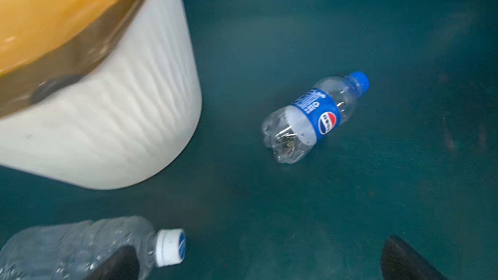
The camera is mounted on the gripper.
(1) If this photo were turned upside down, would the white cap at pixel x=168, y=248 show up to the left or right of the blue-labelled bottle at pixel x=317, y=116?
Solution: right
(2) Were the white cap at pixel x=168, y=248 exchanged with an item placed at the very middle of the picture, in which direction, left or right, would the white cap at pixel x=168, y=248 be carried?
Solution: right
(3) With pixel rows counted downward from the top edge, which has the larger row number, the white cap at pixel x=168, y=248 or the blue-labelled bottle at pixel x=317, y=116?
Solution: the white cap
